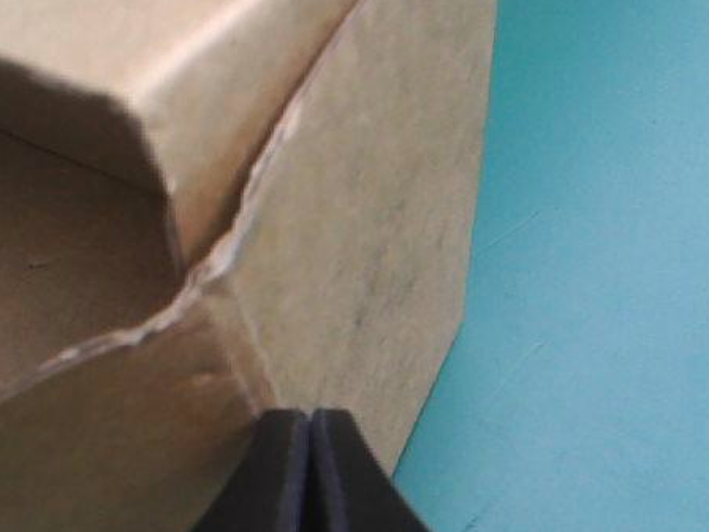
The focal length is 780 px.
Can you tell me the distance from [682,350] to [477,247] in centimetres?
7.8

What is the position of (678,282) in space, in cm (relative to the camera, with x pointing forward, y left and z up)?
(28.8, -11.4, -0.6)

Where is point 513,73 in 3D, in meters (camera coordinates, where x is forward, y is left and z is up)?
(0.341, -0.068, 0.082)

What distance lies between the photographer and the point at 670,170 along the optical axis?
31.1cm

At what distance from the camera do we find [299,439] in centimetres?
10.6

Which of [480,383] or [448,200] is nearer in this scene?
[448,200]

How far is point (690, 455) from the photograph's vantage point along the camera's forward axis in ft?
0.847

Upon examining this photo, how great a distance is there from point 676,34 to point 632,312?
0.136 metres

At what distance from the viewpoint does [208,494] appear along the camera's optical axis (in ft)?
0.389

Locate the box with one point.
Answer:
(382, 235)

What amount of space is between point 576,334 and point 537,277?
0.025m

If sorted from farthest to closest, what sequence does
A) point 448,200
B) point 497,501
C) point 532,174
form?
point 532,174 > point 497,501 > point 448,200

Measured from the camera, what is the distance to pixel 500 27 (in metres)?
0.354

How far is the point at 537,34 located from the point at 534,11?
1.4 centimetres

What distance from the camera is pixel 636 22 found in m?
0.349

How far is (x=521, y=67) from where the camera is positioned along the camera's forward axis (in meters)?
0.342

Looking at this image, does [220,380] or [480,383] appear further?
[480,383]

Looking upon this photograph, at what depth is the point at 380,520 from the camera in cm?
8.7
